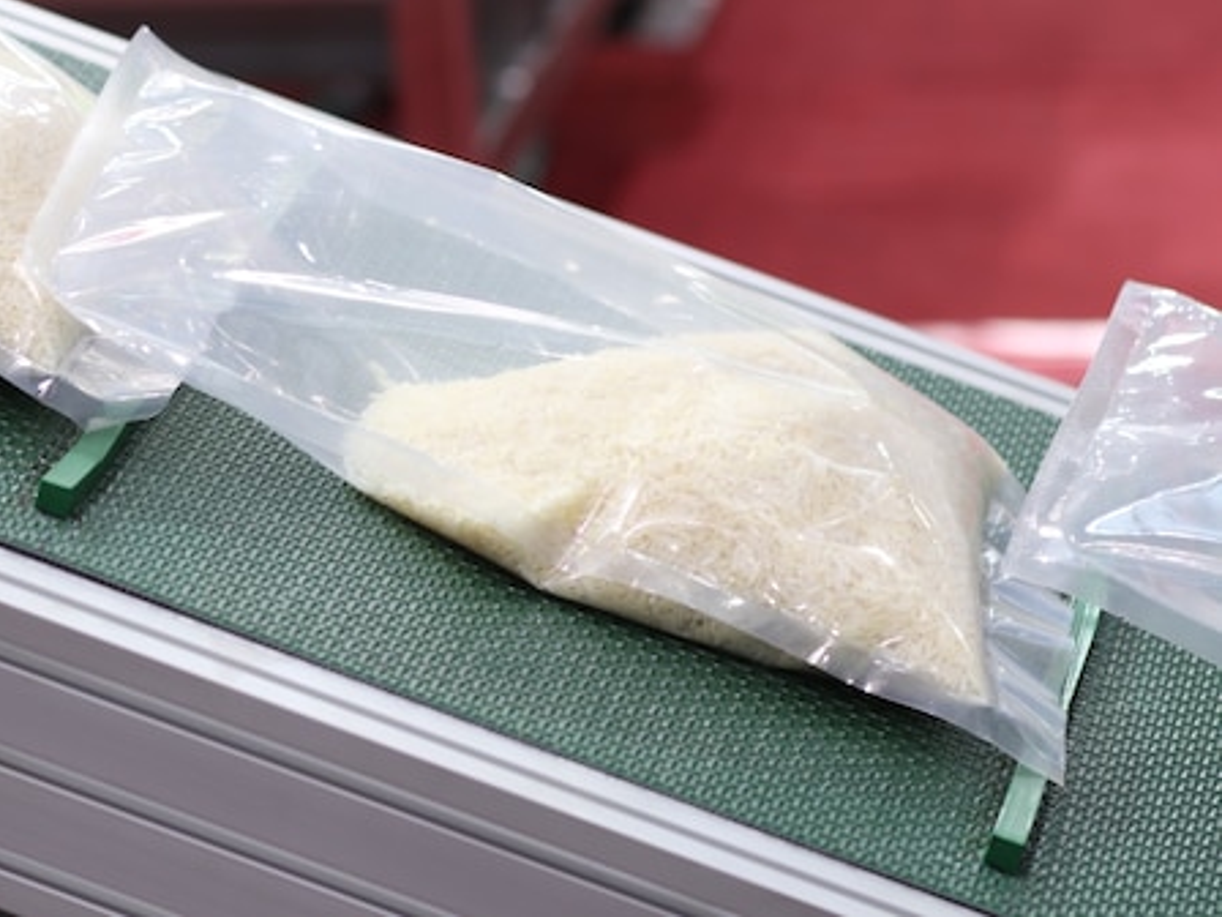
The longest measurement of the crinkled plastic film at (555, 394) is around 34.0 centimeters.
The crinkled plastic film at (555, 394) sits 115.6 centimeters from the camera.
